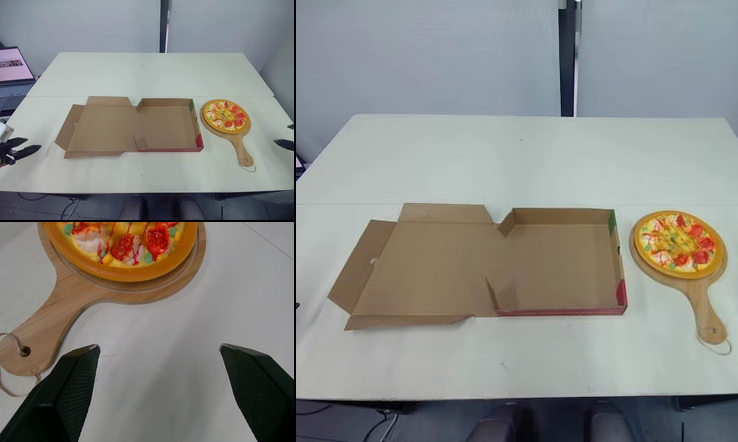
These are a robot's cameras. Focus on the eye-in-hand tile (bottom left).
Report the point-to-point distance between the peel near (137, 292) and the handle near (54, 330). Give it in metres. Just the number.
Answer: 0.090
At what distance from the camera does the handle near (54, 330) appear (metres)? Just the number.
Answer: 0.167
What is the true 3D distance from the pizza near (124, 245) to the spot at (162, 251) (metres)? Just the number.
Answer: 0.039
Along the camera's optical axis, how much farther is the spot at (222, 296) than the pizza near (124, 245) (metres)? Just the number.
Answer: 0.042
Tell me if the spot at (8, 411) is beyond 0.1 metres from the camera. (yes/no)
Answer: Yes
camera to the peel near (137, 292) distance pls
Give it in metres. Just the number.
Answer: 0.191
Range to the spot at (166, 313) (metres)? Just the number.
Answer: 0.198
